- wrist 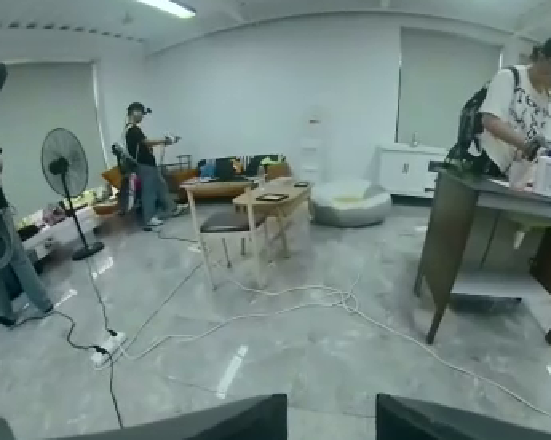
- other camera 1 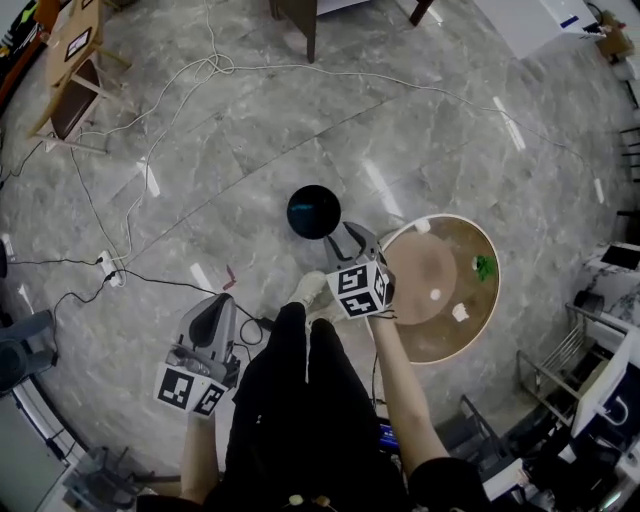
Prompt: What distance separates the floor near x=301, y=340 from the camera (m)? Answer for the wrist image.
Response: 1.01 m

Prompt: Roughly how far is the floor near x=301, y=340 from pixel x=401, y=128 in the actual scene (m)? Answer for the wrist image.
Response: 3.15 m

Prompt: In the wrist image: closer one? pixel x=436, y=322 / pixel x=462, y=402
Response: pixel x=462, y=402

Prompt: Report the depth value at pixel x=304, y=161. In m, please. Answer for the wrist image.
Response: 3.40 m

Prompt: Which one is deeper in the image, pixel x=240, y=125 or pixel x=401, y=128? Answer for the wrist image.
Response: pixel x=240, y=125

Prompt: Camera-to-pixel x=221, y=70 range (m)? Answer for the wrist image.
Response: 3.59 m

